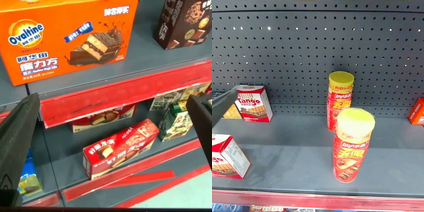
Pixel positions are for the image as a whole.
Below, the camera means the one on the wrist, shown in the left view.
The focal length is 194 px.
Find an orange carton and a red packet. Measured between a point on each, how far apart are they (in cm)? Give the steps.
Orange carton: pixel (60, 38), depth ≈ 23.2 cm
Red packet: pixel (119, 147), depth ≈ 52.6 cm
Difference in the image plane ≈ 21.9 cm
Depth difference = 52.6 − 23.2 = 29.4 cm
Distance = √(difference in the image plane² + depth difference²) = √(21.9² + 29.4²) = 36.7 cm
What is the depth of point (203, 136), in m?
0.103
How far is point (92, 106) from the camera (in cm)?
27.9
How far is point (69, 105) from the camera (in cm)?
26.2
